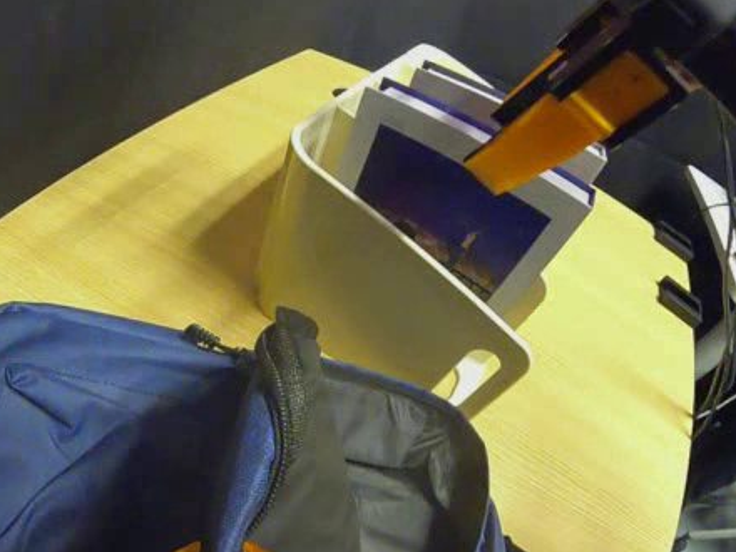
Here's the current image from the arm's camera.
The estimated depth of the surface at x=429, y=240 from the camera is 39 centimeters.
The surface at x=663, y=343 has a depth from the camera of 66 centimeters.
Of the surface at x=397, y=382 and the surface at x=230, y=534, the more remote from the camera is the surface at x=397, y=382.
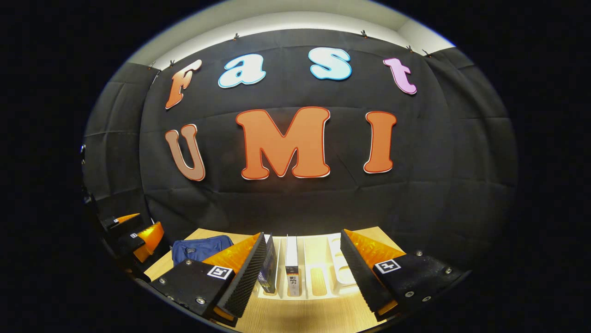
The estimated depth of the surface at x=230, y=69 from the camera is 46 centimeters.
The surface at x=237, y=83 has a depth from the camera of 48 centimeters.
Of the surface at x=402, y=180 and the surface at x=373, y=70, the more remote from the camera is the surface at x=402, y=180.
